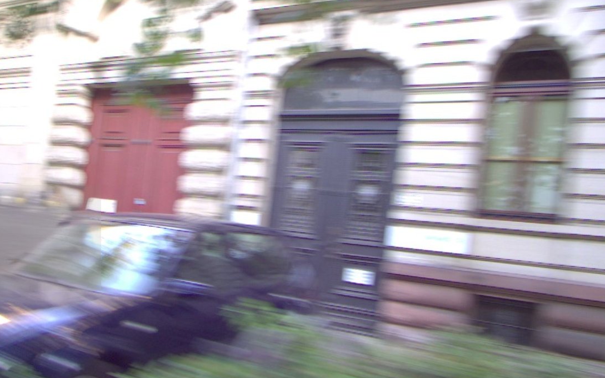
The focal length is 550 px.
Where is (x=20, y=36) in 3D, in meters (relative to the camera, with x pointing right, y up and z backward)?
(-1.34, 0.70, -2.57)

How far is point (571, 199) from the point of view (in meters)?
7.03

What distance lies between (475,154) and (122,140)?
6490mm

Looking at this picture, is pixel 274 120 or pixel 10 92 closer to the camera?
pixel 274 120

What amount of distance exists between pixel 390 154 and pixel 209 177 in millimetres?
2951

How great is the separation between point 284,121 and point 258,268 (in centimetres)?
459

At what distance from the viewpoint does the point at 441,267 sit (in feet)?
24.2

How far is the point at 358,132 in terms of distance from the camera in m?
8.49

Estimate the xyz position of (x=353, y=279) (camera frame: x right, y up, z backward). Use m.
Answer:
(0.76, -1.32, -8.29)

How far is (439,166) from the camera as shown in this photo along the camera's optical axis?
25.1 ft

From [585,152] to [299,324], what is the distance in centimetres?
455

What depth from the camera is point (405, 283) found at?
7.54m

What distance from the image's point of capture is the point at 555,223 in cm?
729

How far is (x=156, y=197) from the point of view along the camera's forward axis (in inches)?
393

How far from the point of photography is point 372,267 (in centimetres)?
819

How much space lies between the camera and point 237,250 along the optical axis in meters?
4.29

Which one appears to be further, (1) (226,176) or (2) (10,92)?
(2) (10,92)

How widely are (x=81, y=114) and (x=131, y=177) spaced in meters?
1.72

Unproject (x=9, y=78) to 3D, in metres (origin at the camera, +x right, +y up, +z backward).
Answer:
(-6.38, 2.33, -11.63)

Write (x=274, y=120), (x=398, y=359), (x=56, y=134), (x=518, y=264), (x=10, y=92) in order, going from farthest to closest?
(x=10, y=92), (x=56, y=134), (x=274, y=120), (x=518, y=264), (x=398, y=359)

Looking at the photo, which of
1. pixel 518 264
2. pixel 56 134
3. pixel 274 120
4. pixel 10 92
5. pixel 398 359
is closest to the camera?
pixel 398 359

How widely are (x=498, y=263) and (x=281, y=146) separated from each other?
3.71 metres

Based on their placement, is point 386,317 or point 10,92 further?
point 10,92
